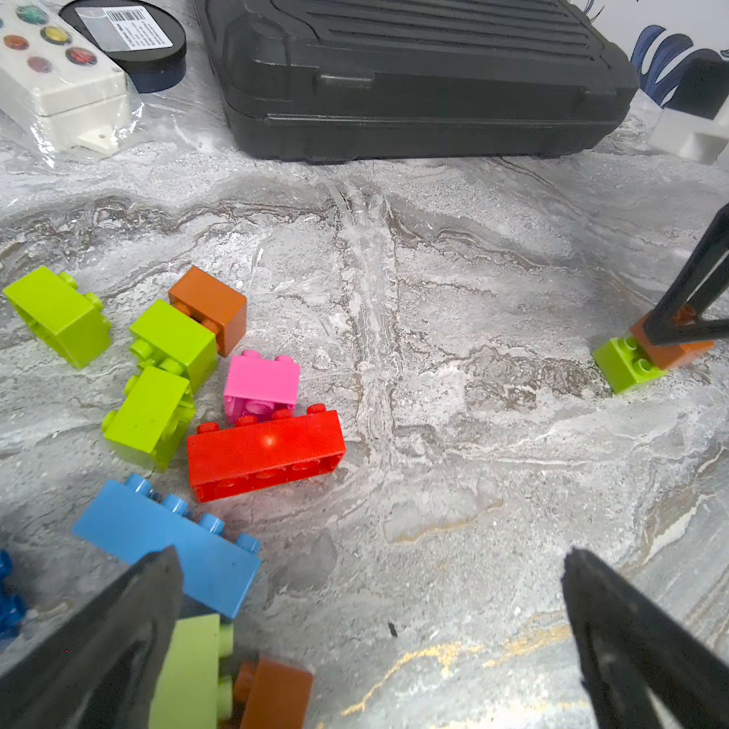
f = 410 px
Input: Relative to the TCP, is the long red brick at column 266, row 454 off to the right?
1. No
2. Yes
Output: 1
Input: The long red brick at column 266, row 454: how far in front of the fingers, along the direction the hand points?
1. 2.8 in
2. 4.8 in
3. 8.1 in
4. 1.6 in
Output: 1
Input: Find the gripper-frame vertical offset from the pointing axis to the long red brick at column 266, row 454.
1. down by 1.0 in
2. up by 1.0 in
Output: 1
